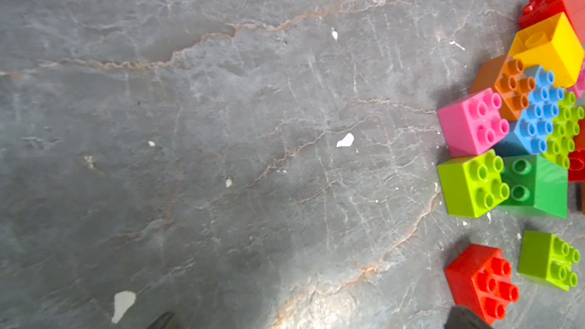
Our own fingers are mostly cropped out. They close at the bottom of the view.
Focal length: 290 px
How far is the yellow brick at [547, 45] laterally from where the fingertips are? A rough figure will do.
Roughly 7 inches right for the yellow brick at [547, 45].
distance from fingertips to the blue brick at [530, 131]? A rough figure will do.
About 8 inches straight-line.
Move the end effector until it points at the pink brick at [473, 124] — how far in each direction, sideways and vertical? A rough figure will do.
Translate 4 inches right and 1 inch up.
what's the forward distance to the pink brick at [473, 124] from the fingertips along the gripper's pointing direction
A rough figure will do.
4 inches more.
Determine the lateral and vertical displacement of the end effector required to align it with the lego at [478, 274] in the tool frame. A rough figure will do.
In the tool frame, pointing the fingers straight at the lego at [478, 274] calls for a shift of 4 inches right and 2 inches down.
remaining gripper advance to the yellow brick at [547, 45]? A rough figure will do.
6 inches ahead.
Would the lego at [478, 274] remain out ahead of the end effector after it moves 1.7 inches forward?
Yes
